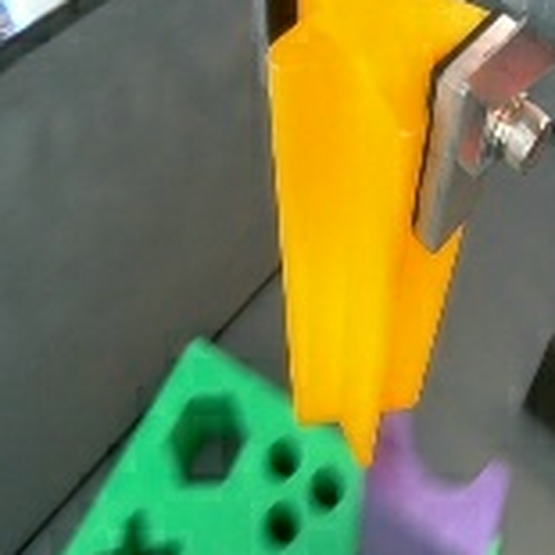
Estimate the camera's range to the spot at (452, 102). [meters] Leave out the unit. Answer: 0.103
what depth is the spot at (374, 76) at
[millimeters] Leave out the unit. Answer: 120
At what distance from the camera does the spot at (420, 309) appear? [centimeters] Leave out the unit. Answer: 17.6
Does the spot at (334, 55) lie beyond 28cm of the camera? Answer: no
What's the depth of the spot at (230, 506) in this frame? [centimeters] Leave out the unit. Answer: 35.9
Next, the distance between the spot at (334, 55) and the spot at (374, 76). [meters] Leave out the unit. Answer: 0.012
